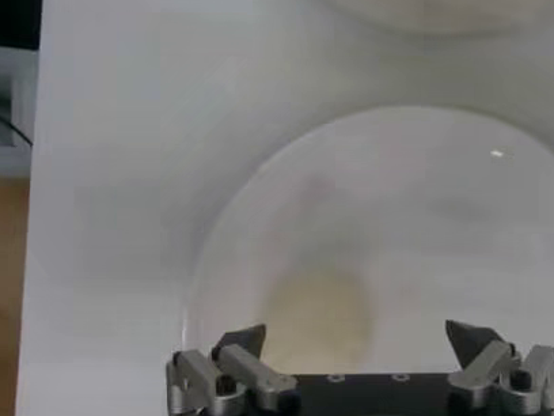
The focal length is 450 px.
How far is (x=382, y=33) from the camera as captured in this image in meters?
0.318

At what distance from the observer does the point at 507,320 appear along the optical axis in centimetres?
30.5

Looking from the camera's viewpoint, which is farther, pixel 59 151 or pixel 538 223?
pixel 59 151

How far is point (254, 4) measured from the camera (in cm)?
32.3

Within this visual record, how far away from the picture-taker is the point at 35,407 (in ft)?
1.066

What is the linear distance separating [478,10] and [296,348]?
10.87 inches

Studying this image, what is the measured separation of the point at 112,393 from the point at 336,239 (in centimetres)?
18.9

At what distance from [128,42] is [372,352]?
27.5cm

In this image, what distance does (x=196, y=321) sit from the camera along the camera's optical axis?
305 millimetres

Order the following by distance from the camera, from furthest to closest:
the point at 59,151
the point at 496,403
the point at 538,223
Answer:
the point at 59,151 > the point at 538,223 > the point at 496,403

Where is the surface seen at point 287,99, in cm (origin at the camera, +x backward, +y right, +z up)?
(-32.1, 0.8, 7.6)

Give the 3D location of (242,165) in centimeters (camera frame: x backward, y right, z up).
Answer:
(-32.1, -2.3, 3.0)

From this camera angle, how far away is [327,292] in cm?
31.2

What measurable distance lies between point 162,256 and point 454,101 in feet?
0.773

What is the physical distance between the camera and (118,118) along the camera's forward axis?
1.071ft

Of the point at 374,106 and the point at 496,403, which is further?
the point at 374,106

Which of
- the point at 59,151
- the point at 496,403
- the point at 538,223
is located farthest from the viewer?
the point at 59,151

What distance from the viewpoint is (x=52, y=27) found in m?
0.331

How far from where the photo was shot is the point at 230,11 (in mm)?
324

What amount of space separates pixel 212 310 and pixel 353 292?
9.8 cm

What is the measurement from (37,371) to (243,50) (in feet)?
0.864

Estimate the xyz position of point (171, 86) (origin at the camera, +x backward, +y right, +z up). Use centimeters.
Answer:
(-32.5, -7.1, 8.3)

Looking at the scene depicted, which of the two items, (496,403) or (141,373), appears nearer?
(496,403)
